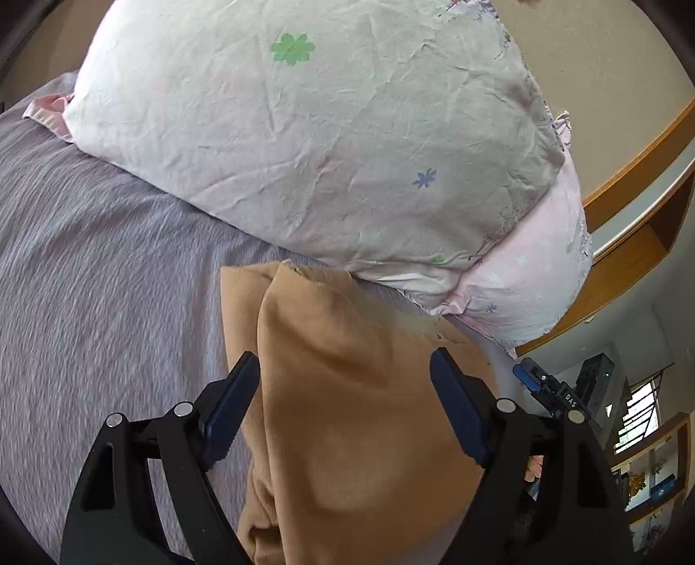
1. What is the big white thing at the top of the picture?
A pillow
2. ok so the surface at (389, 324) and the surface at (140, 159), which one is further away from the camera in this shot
surface at (389, 324)
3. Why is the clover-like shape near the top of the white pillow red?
The clover-like shape on the pillow is actually green, not red.
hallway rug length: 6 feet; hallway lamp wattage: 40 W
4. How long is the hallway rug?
The hallway rug is 6 feet long.
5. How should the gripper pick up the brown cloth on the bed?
Pinch a fold of the fabric gently between the fingers and lift it slowly so it doesn't snag.
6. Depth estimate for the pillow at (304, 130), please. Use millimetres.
145
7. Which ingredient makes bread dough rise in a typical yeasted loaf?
Yeast
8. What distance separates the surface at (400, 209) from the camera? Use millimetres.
215
